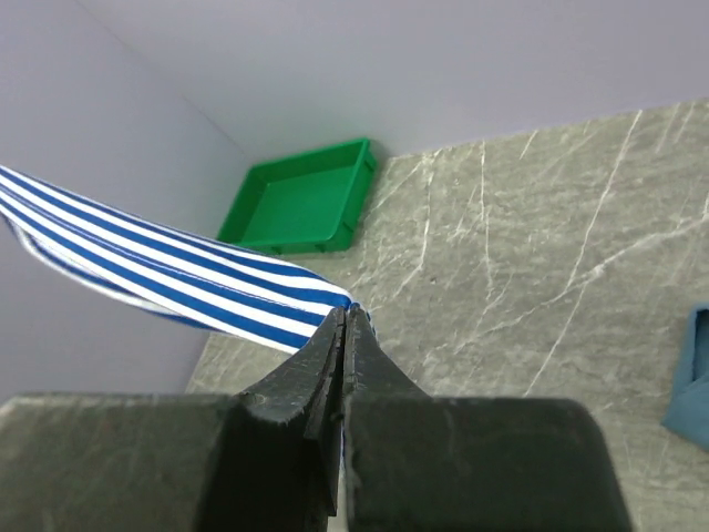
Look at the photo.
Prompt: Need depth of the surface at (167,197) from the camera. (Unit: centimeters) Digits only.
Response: 92.2

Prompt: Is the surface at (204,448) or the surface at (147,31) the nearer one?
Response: surface at (204,448)

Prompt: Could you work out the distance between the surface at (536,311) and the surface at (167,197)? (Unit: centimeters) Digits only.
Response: 76.2

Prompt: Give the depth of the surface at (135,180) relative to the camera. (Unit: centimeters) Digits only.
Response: 86.9

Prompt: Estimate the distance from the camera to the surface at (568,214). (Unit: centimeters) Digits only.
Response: 61.6

